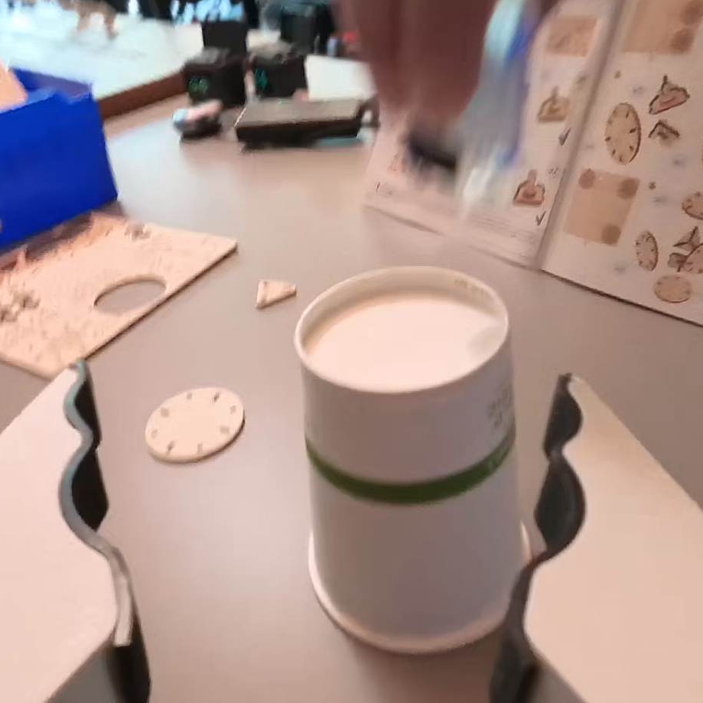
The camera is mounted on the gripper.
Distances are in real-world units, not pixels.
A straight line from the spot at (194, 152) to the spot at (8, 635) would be 69.2 cm long.
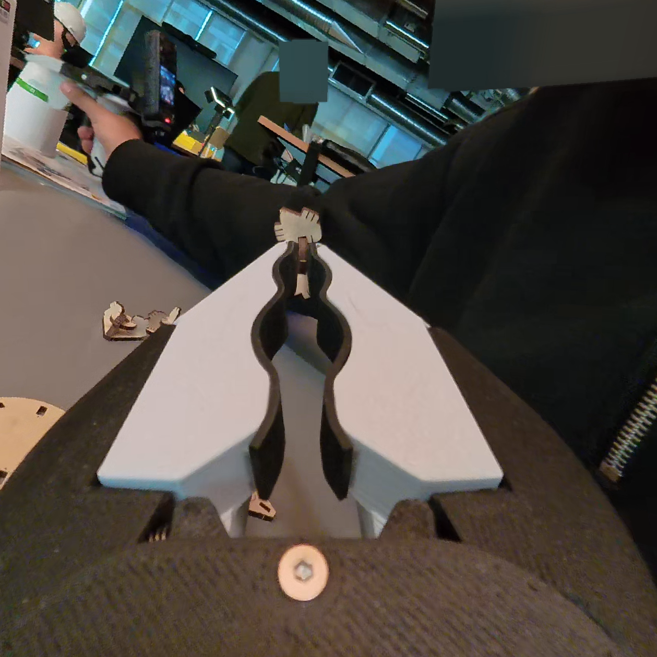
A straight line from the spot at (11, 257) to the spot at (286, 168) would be 192.3 cm long.
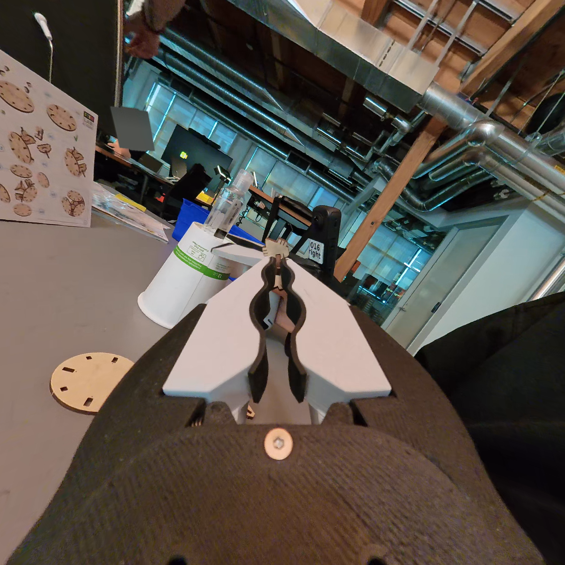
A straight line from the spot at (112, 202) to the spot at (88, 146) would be 25.1 cm long.
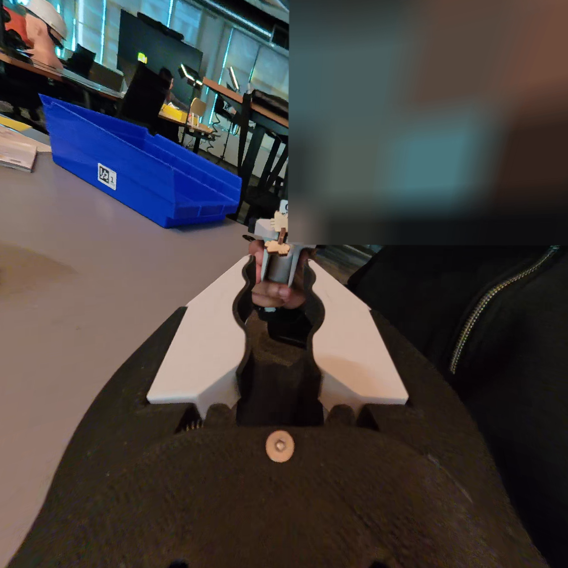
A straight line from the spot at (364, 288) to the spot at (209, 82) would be 161.7 cm long.
